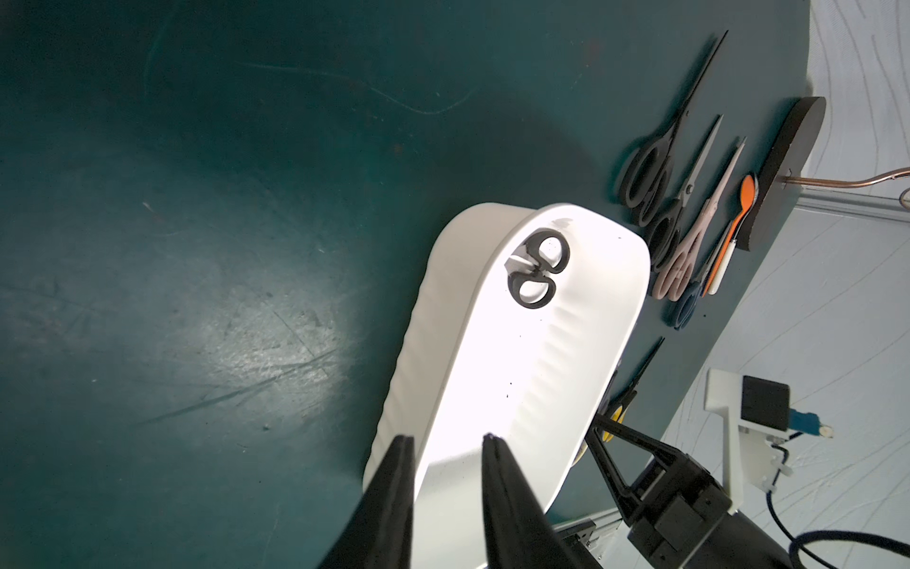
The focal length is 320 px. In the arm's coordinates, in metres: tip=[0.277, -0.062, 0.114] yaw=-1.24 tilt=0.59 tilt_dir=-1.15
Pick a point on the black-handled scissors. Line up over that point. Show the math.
Black-handled scissors: at (661, 232)
Where the gripper would land: (345, 307)
Offset right in the image ≈ 0.337 m
Offset up in the image ≈ -0.015 m (measured parallel to the ground, though from here the point appears above the landing spot)
Image right, in the arm's axes = (cos(yaw), sin(yaw)) = (cos(-1.24), sin(-1.24)) = (0.325, -0.946)
Image up, in the arm's axes = (-sin(yaw), cos(yaw)) = (0.946, 0.325)
Move = offset right × image right + offset up × image up = 0.337 × (0.325, -0.946) + (-0.015) × (0.946, 0.325) = (0.095, -0.324) m
Target = tip + move = (0.277, -0.062) + (0.095, -0.324) = (0.372, -0.386) m
Distance to move = √(0.095² + (-0.324)²) = 0.338 m
Lined up already (within 0.02 m)? 0.338 ≥ 0.02, so no
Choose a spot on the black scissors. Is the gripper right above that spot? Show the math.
Black scissors: at (642, 186)
Where the gripper would land: (345, 307)
Offset right in the image ≈ 0.268 m
Offset up in the image ≈ 0.037 m
Image right, in the arm's axes = (cos(yaw), sin(yaw)) = (cos(-1.24), sin(-1.24)) = (0.325, -0.946)
Image up, in the arm's axes = (-sin(yaw), cos(yaw)) = (0.946, 0.325)
Move = offset right × image right + offset up × image up = 0.268 × (0.325, -0.946) + 0.037 × (0.946, 0.325) = (0.122, -0.242) m
Target = tip + move = (0.277, -0.062) + (0.122, -0.242) = (0.399, -0.304) m
Distance to move = √(0.122² + (-0.242)²) = 0.271 m
Lined up (within 0.02 m)? 0.271 ≥ 0.02, so no
